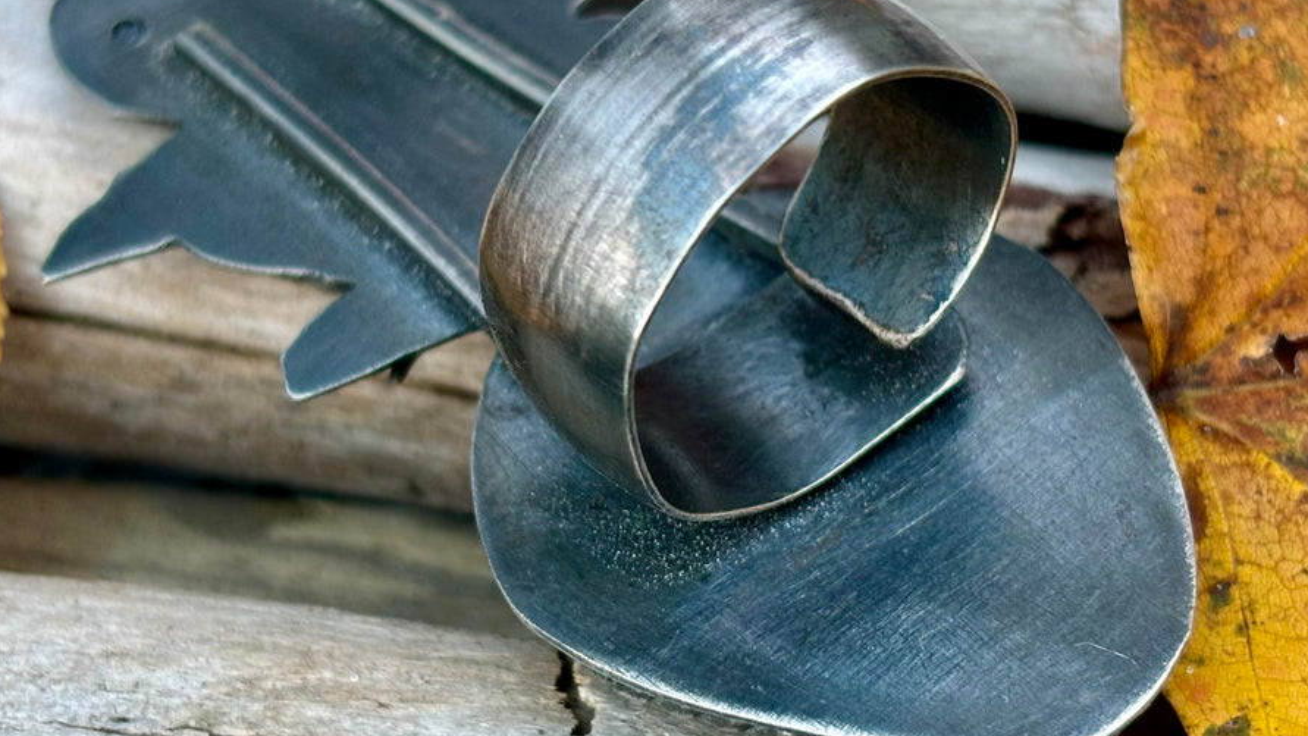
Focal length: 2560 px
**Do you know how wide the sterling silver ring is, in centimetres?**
2.1

